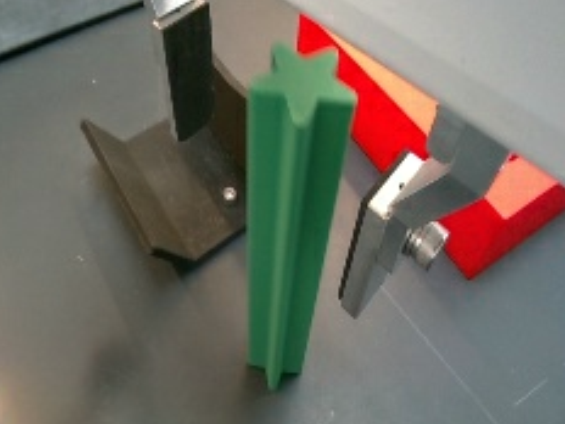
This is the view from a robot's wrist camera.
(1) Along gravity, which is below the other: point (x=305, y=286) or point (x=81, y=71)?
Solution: Point (x=81, y=71).
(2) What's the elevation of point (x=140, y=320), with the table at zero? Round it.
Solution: 0 centimetres.
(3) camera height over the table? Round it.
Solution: 22 centimetres.
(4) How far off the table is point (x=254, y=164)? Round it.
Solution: 13 centimetres.
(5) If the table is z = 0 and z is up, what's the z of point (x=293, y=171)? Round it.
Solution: 13 centimetres.
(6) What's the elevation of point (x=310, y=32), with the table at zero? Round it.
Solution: 4 centimetres.
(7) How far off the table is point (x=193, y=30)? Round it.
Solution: 14 centimetres.
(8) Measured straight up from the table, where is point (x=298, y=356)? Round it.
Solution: 2 centimetres.
